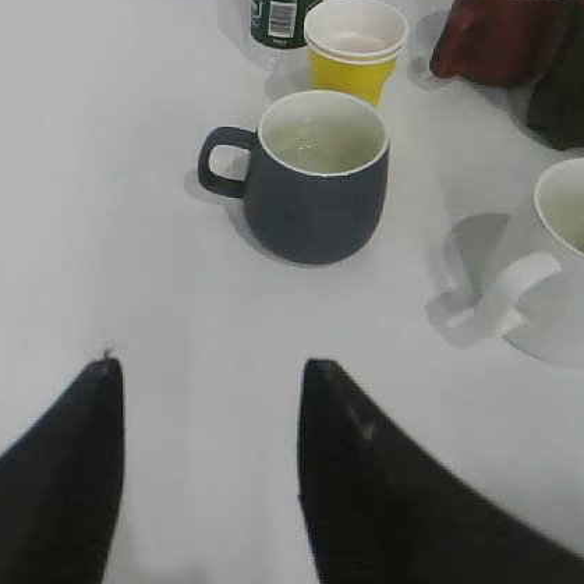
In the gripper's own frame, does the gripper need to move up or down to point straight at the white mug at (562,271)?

down

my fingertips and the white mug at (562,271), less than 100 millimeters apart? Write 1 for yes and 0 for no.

0

